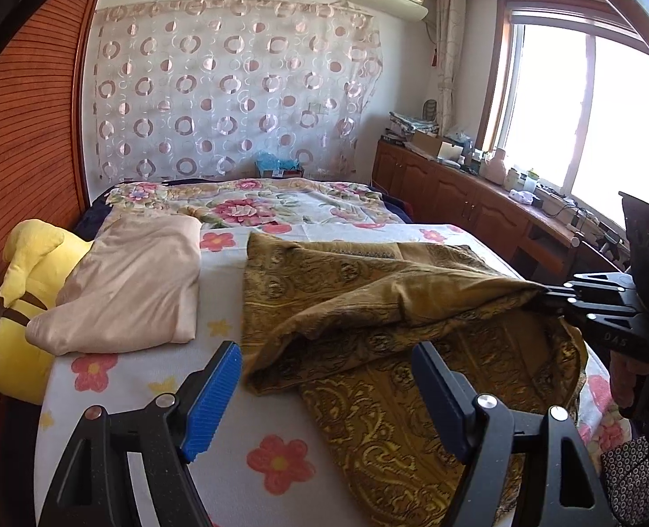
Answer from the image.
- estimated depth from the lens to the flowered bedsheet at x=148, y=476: 1.5 inches
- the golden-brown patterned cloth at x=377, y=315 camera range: 7.6 inches
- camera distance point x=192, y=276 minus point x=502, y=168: -44.4 inches
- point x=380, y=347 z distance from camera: 7.6 inches
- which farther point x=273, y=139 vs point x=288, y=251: point x=273, y=139
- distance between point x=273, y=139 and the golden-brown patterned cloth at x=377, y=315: 78.6 inches
